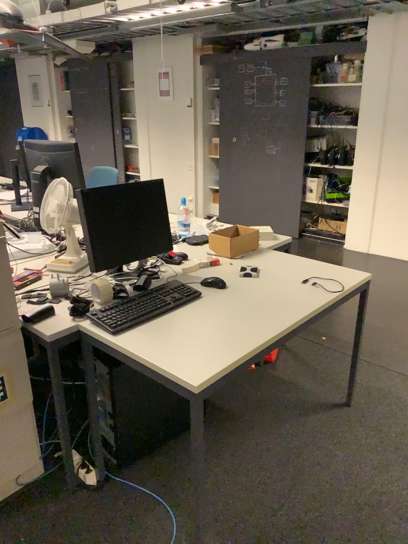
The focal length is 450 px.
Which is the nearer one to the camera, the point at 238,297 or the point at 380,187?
the point at 238,297

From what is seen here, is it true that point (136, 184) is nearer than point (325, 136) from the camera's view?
Yes

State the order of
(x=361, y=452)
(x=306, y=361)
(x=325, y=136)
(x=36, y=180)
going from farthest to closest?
(x=325, y=136), (x=36, y=180), (x=306, y=361), (x=361, y=452)

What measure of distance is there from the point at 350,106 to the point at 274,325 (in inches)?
143

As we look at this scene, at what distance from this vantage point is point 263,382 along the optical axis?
255 centimetres

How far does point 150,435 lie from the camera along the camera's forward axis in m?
2.03

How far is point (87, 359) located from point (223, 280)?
0.67 meters

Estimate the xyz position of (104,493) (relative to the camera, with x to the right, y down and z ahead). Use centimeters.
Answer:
(-40, 92, 183)

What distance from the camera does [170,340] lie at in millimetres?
1538

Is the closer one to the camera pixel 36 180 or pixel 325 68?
pixel 36 180

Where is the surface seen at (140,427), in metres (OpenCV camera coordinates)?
(-0.28, 0.71, 1.99)

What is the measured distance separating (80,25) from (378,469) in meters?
3.96

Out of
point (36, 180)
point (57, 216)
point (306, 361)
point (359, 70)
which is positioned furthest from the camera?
point (359, 70)

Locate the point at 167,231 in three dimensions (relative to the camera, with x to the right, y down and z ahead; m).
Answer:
(-0.17, -0.17, 2.23)

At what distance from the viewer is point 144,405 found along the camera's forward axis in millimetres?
1970

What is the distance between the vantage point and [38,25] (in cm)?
392

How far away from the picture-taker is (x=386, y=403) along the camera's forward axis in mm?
2344

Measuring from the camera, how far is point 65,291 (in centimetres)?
191

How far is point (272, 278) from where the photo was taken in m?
2.05

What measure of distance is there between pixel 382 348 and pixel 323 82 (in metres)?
2.95

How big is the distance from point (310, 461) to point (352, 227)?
10.4 ft

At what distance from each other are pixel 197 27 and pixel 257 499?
12.6ft

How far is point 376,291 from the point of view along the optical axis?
3.46 meters
